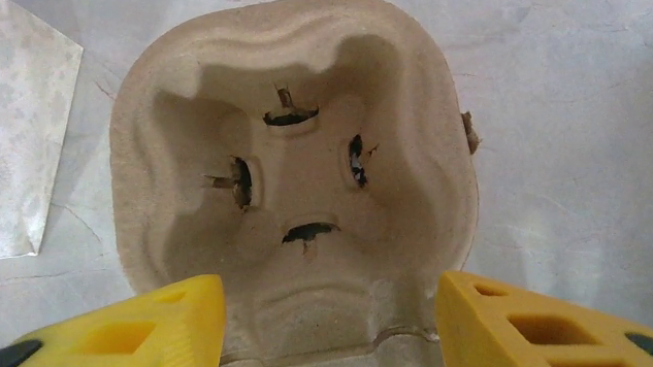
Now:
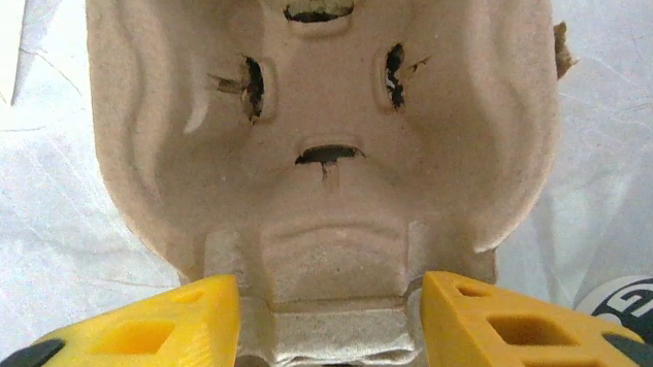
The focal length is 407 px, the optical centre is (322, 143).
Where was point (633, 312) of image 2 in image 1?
out of view
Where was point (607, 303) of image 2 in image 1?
out of view
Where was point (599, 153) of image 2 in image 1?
[558, 279]
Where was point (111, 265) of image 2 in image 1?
out of view
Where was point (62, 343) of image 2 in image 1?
on the gripper
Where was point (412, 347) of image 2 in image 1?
moved
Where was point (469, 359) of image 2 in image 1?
on the gripper
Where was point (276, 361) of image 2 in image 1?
out of view
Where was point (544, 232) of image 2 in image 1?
hidden
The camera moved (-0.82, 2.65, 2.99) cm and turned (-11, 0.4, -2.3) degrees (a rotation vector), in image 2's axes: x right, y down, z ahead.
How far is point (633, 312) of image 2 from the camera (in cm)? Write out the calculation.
Match in image 1: out of view, so can't triangulate
Depth by eye: about 13.8 cm
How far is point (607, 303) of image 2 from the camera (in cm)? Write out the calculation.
Match in image 1: out of view, so can't triangulate
Depth by eye: about 15.0 cm
